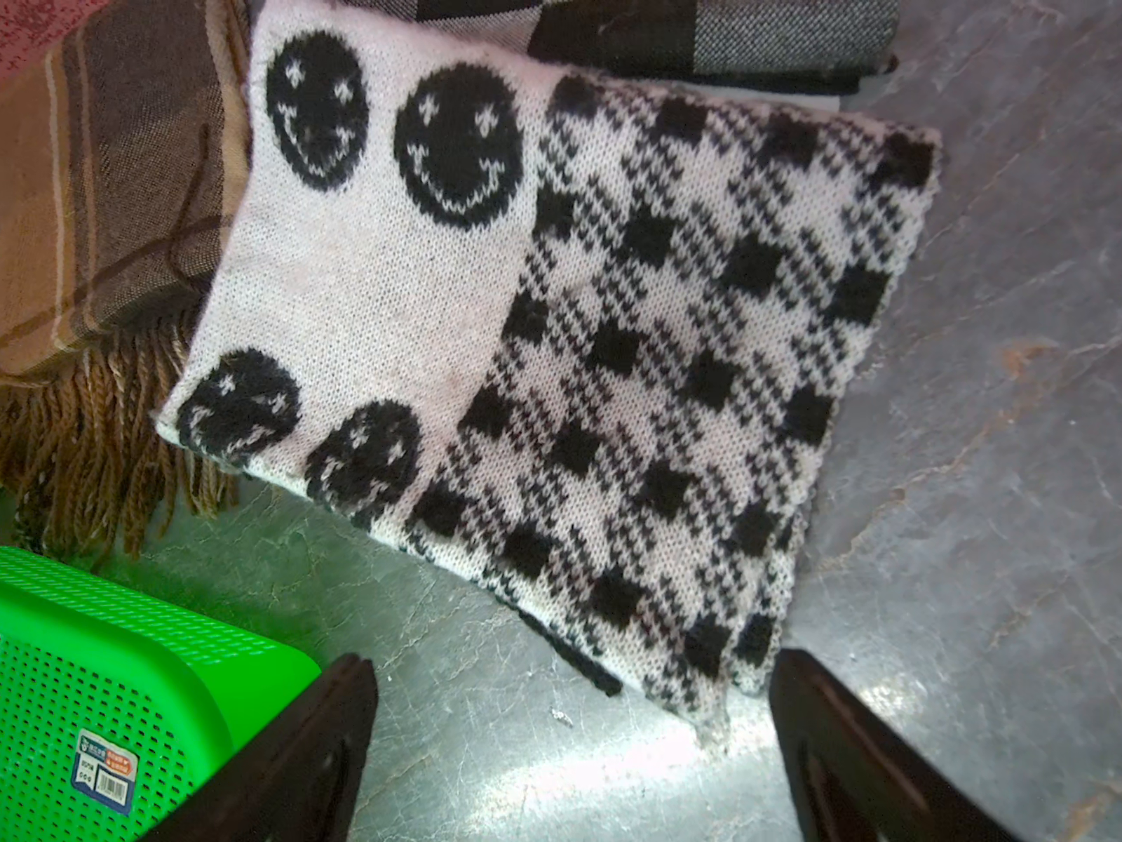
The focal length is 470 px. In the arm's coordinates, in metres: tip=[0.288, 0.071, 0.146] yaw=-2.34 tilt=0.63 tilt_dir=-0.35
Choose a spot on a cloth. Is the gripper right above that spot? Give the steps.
Cloth: at (553, 282)
Spot straight below the gripper: (635, 587)
Offset right in the image ≈ -0.034 m
Offset up in the image ≈ 0.114 m
Image right, in the arm's axes = (cos(yaw), sin(yaw)) = (cos(-2.34), sin(-2.34)) = (-0.696, -0.718)
Image up, in the arm's axes = (-sin(yaw), cos(yaw)) = (0.718, -0.696)
Move = offset right · image right + offset up · image up = -0.034 · (-0.696, -0.718) + 0.114 · (0.718, -0.696) = (0.106, -0.055) m
New position = tip + move = (0.288, 0.071) + (0.106, -0.055) = (0.394, 0.016) m
Length of the move = √(0.106² + (-0.055)²) = 0.119 m
Lined up (within 0.02 m)? 0.119 ≥ 0.02, so no
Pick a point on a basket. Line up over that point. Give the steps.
Basket: at (80, 699)
Spot straight below the gripper: (635, 587)
Offset right in the image ≈ -0.364 m
Offset up in the image ≈ -0.099 m
Image right, in the arm's axes = (cos(yaw), sin(yaw)) = (cos(-2.34), sin(-2.34)) = (-0.696, -0.718)
Image up, in the arm's axes = (-sin(yaw), cos(yaw)) = (0.718, -0.696)
Move = offset right · image right + offset up · image up = -0.364 · (-0.696, -0.718) + (-0.099) · (0.718, -0.696) = (0.182, 0.330) m
New position = tip + move = (0.288, 0.071) + (0.182, 0.330) = (0.470, 0.401) m
Length of the move = √(0.182² + 0.330²) = 0.377 m
Lined up before moving (within 0.02 m)? 0.377 ≥ 0.02, so no
